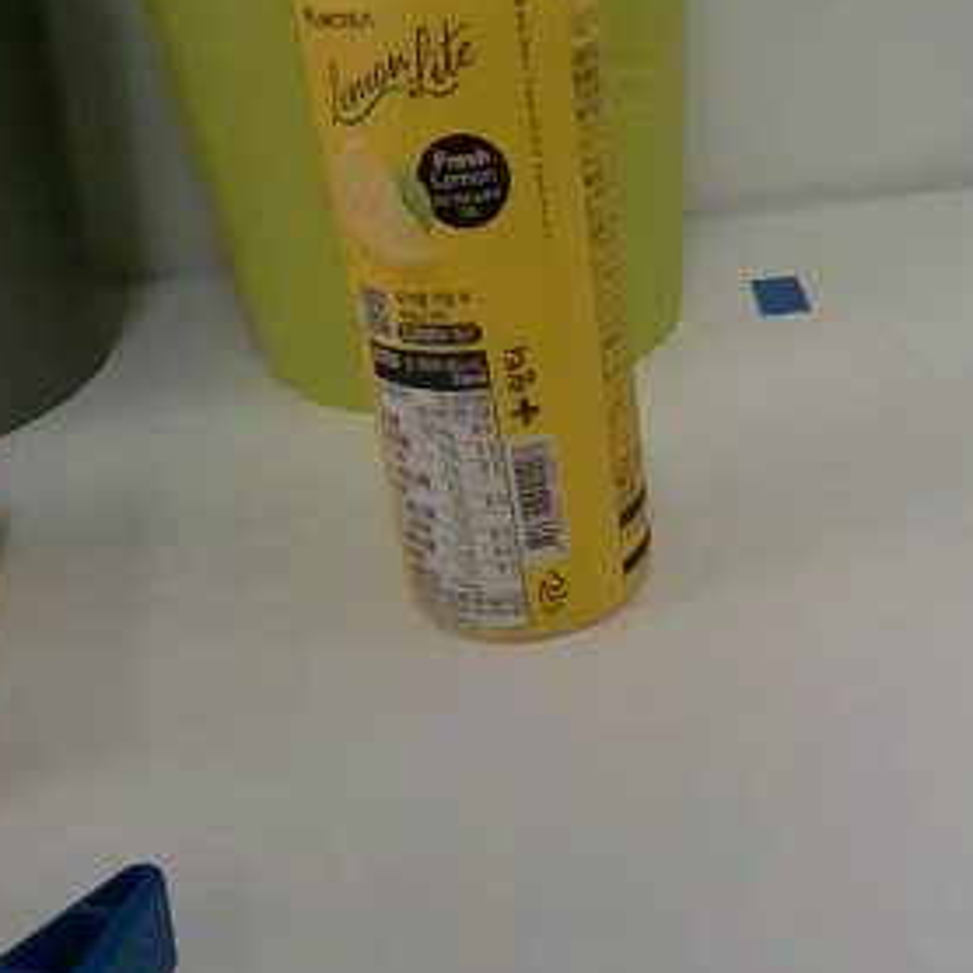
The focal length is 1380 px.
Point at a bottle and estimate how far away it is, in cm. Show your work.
Pixel: (453, 43)
Edges: (328, 174), (607, 146)
Apparent size = sqrt((607 - 328)^2 + (174 - 146)^2) = 280 px
Physical size ≈ 5.9 cm
Depth = focal length * physical size / apparent size = 1380 * 5.9 / 280 = 29.1 cm
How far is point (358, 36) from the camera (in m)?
0.27
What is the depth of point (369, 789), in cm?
29.8
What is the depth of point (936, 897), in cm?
25.9
